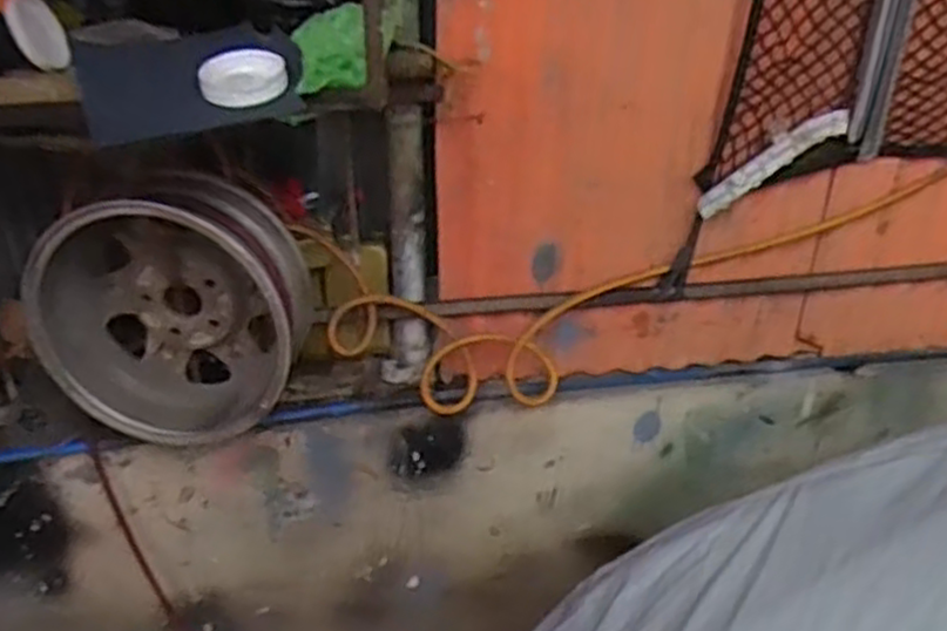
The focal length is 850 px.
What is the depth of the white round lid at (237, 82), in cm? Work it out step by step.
Endpoints: (196, 77), (289, 77)
True size ≈ 10.8 cm
Apparent size = 289 − 196 = 93 px
Distance = focal length × true size / apparent size = 850 × 10.8 / 93 = 98.7 cm
